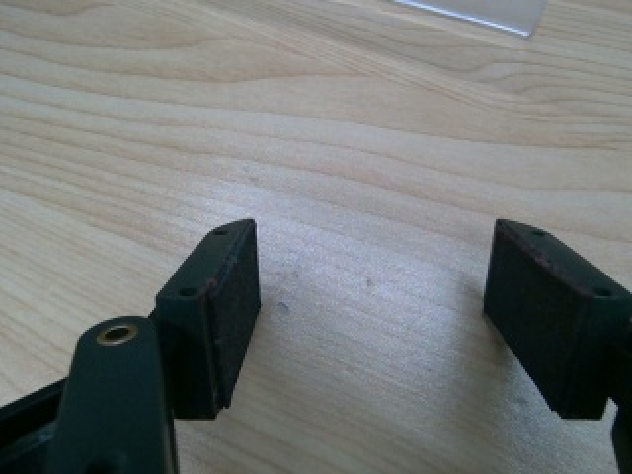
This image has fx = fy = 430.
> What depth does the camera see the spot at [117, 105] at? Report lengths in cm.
Approximately 15 cm
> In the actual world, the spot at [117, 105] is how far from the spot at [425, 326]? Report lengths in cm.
Approximately 12 cm
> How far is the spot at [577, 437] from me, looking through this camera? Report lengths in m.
Approximately 0.09 m
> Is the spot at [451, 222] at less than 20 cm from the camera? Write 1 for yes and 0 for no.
1
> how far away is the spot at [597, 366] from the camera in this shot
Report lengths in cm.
Approximately 6 cm
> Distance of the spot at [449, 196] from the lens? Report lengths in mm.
Approximately 122 mm
